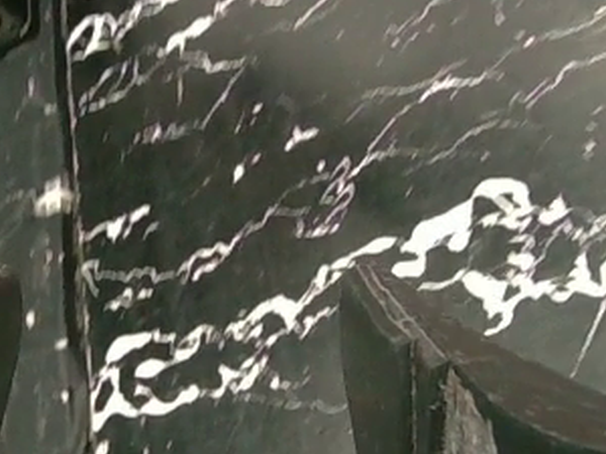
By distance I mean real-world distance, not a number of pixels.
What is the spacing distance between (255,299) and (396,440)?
0.24 meters

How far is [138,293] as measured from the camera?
0.38 meters

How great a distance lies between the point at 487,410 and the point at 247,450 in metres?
0.26

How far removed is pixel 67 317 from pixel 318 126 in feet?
0.52

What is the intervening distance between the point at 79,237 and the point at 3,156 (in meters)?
0.09

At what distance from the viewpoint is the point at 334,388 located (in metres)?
0.32

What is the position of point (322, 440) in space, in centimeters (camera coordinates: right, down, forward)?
(0.7, 8.3, 31.6)

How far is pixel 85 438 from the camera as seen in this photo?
1.202ft

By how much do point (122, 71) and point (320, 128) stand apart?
0.14m

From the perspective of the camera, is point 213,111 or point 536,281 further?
point 213,111

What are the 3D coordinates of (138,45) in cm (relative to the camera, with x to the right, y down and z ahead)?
(-9.3, -10.3, 44.1)

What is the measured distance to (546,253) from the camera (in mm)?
303

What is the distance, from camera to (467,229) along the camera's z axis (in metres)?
0.32

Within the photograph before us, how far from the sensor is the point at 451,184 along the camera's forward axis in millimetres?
329

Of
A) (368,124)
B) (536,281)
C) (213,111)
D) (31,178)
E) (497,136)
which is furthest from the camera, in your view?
(31,178)

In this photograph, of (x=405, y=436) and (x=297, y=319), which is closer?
(x=405, y=436)

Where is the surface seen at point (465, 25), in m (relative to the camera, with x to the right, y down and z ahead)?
(0.070, -0.088, 0.351)

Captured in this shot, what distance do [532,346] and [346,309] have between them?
16.9 cm

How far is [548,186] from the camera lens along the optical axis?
311 mm

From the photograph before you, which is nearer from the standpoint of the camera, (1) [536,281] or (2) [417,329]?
(2) [417,329]

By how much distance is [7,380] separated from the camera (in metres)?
0.14

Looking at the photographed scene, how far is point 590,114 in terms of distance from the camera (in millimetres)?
314

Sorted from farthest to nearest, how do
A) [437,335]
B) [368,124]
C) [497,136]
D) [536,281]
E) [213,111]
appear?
[213,111] → [368,124] → [497,136] → [536,281] → [437,335]
